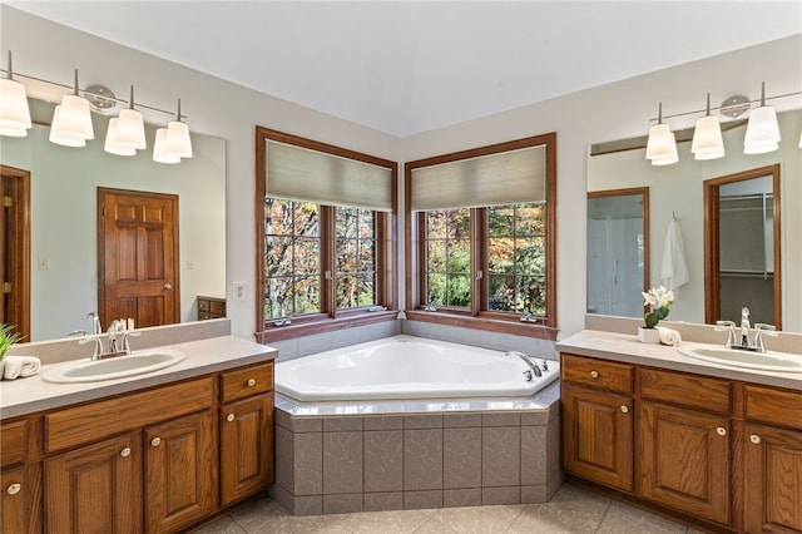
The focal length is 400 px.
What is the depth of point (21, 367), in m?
1.676
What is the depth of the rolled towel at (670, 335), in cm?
228.3
